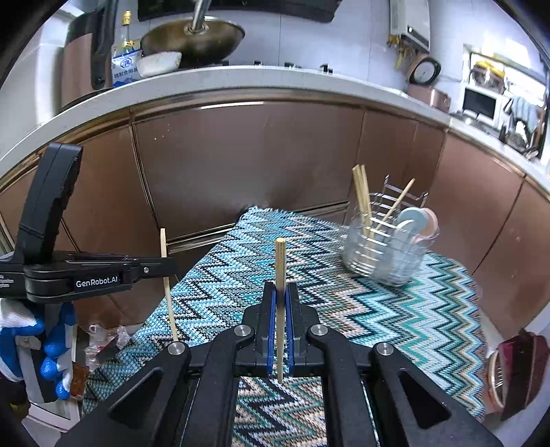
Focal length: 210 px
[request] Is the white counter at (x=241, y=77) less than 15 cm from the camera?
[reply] No.
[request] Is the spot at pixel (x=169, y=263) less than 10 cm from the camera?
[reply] No.
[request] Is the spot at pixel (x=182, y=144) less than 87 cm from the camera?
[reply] Yes.
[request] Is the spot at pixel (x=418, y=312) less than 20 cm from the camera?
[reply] No.
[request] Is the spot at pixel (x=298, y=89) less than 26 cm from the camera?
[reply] No.
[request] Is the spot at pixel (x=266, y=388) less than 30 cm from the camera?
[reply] Yes.
